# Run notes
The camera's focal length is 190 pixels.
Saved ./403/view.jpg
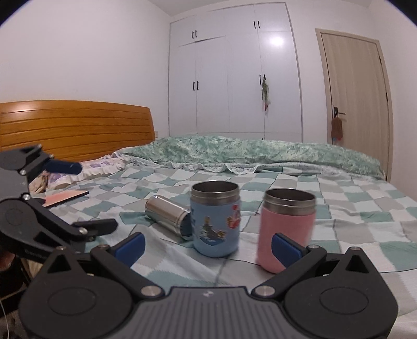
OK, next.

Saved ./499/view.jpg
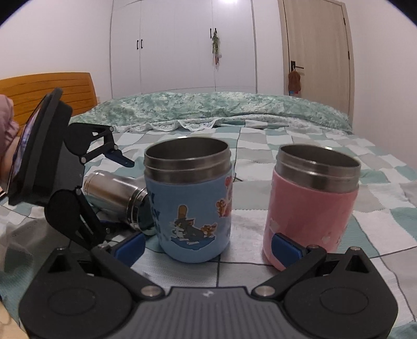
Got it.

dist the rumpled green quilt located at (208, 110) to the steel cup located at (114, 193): 79.6 cm
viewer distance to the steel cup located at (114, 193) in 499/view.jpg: 23.5 cm
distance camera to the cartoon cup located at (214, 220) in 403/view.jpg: 28.8 cm
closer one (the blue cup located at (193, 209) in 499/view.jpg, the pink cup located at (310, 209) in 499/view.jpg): the pink cup
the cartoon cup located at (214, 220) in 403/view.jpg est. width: 8.1 cm
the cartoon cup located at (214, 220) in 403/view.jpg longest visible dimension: 13.6 cm
